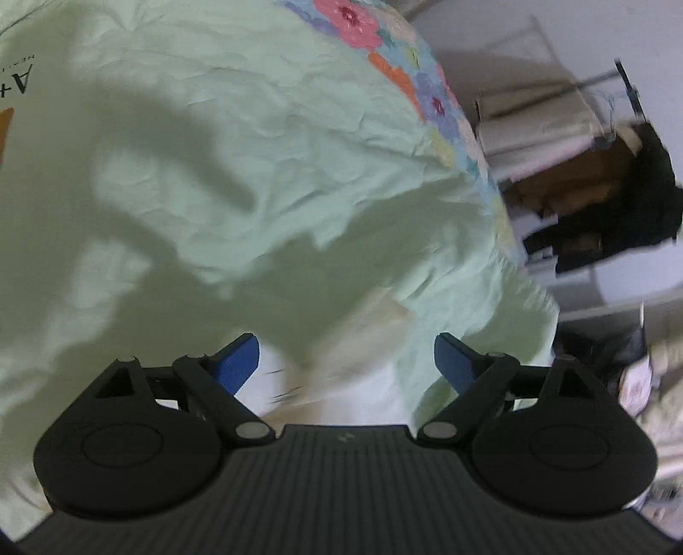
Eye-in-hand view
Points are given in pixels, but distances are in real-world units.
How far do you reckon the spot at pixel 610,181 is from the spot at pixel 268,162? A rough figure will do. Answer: 1002 millimetres
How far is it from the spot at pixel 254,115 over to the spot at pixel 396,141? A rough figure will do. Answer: 180 millimetres
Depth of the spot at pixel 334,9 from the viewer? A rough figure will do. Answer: 386 millimetres
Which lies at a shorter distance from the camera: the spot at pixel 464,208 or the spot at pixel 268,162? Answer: The spot at pixel 268,162
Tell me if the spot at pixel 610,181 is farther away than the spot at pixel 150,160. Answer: Yes
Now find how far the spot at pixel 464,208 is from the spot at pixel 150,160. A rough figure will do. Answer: 304 millimetres
